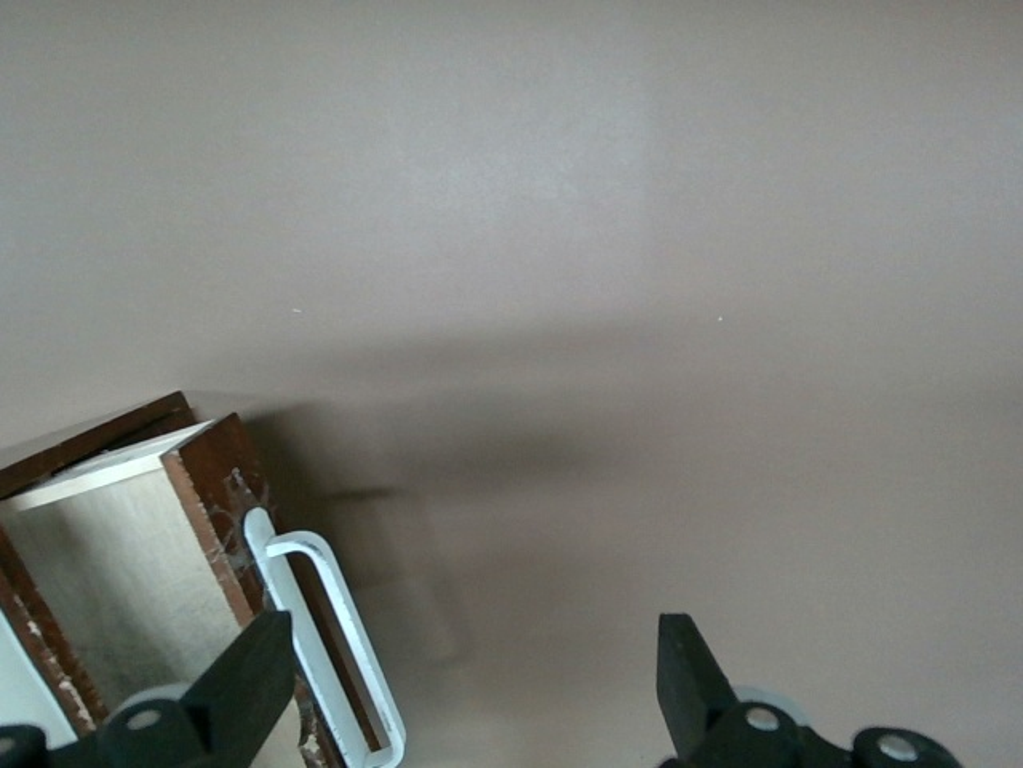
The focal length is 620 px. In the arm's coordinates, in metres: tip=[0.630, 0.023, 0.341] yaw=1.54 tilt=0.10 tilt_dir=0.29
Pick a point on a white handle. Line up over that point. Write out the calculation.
White handle: at (328, 640)
Going straight down, the gripper lands at: (485, 350)
Error right in the picture ≈ -0.101 m
Error up in the picture ≈ -0.157 m
Picture right, in the arm's axes = (cos(yaw), sin(yaw)) = (cos(1.54), sin(1.54)) = (0.031, 1.000)
Picture up, in the arm's axes = (-sin(yaw), cos(yaw)) = (-1.000, 0.031)
Move = error right × picture right + error up × picture up = -0.101 × (0.031, 1.000) + (-0.157) × (-1.000, 0.031) = (0.154, -0.106) m
New position = tip + move = (0.630, 0.023) + (0.154, -0.106) = (0.784, -0.083) m
Distance to move = √(0.154² + (-0.106)²) = 0.187 m
Lined up before moving (within 0.02 m)? 0.187 ≥ 0.02, so no
